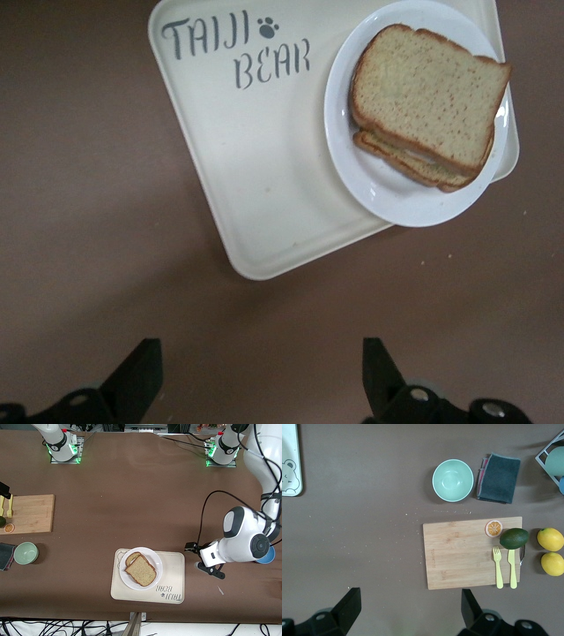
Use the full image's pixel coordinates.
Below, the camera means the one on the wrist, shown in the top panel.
Give the fingertip-relative position of the top slice at (428, 93), gripper frame. (in mm) Answer in a sentence.
Answer: The arm brings its fingertips to the top slice at (428, 93) by translating the gripper 142 millimetres to the right, 162 millimetres up and 164 millimetres forward.
Does the plate at (370, 177) lie left or right of the jaws? Answer in a sentence.
Answer: The side of the gripper that the plate at (370, 177) is on is the right.
Is the gripper lined up with the tray at (264, 177) to within 50 millimetres? True or false?
Answer: False.
Estimate how much forward motion is left before the fingertips draw even with the plate at (370, 177). (in mm) Answer in a sentence.
Answer: Projected onto the approach axis, the distance from the fingertips to the plate at (370, 177) comes to 194 millimetres.
